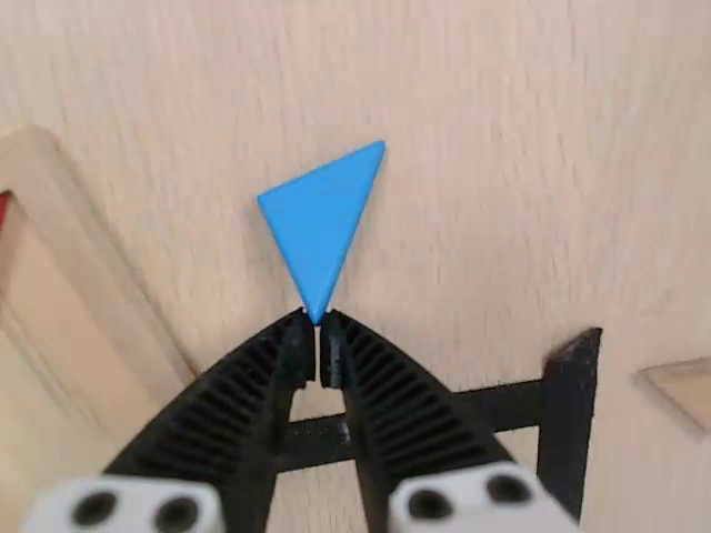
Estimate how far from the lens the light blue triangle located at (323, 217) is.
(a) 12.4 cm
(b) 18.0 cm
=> a
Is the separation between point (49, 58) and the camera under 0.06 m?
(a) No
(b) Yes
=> a
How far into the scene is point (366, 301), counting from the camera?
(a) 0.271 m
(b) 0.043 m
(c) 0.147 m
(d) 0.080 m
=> c
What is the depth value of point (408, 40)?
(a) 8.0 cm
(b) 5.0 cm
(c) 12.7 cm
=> c
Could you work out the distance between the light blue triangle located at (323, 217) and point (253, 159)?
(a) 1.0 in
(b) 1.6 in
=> a
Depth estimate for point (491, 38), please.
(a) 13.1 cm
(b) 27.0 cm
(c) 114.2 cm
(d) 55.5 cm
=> a
